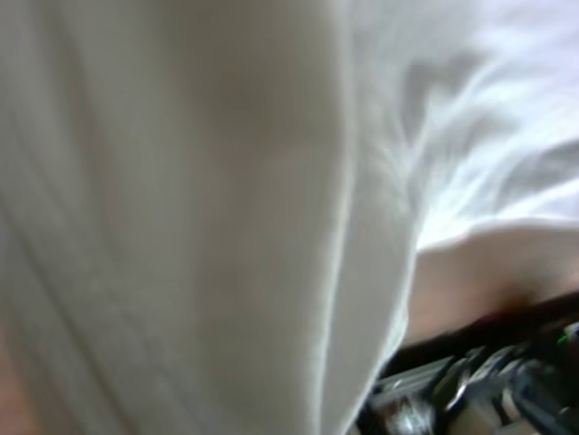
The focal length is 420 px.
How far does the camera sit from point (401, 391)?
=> 42.5 cm
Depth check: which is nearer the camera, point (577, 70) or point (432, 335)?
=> Point (577, 70)
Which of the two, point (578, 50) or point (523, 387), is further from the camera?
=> Point (523, 387)
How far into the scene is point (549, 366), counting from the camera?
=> 46.8 cm
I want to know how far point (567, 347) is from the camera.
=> 47.2 cm
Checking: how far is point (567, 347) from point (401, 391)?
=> 19.9 cm
